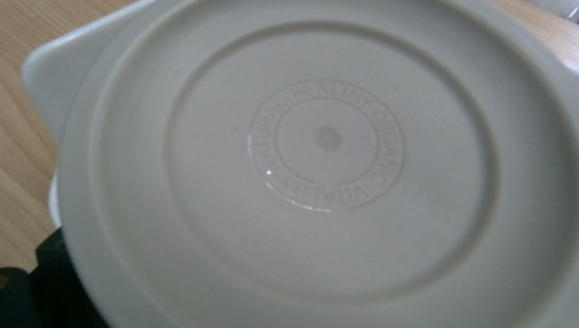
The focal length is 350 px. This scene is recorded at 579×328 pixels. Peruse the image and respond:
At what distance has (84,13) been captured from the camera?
25.7 cm

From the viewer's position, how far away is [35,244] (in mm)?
156

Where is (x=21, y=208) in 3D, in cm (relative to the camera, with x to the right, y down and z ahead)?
(-13.5, 2.2, 16.5)

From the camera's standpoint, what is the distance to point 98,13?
0.848 feet

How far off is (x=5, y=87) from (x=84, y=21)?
78 millimetres

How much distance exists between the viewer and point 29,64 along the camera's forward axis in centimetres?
9.7

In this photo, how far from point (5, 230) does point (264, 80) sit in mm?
158

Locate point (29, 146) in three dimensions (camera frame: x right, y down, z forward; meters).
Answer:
(-0.147, -0.010, 0.186)

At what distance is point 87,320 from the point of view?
0.198 feet

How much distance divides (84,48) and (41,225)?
103mm

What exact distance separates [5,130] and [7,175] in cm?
3.3

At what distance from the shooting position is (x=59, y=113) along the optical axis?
0.108 m

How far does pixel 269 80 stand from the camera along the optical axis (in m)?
0.088

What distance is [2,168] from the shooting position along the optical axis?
0.577 feet

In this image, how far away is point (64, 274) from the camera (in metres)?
0.060

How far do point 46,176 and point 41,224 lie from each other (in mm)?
28

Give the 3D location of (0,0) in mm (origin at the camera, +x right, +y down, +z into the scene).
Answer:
(-225, -127, 257)
